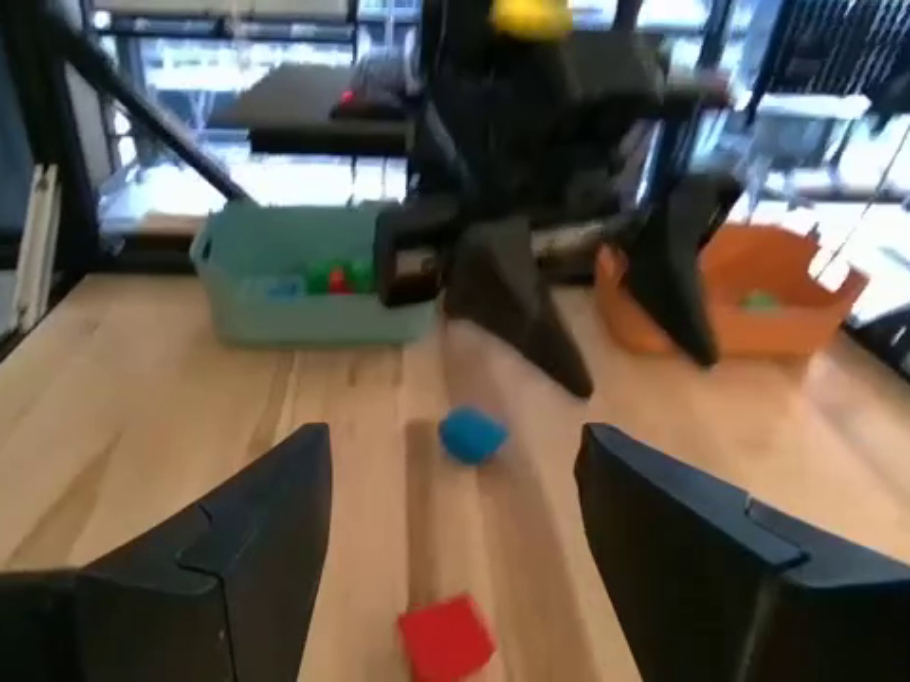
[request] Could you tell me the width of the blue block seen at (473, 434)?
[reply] 3.8 cm
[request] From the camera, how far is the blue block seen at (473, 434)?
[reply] 39.1 cm
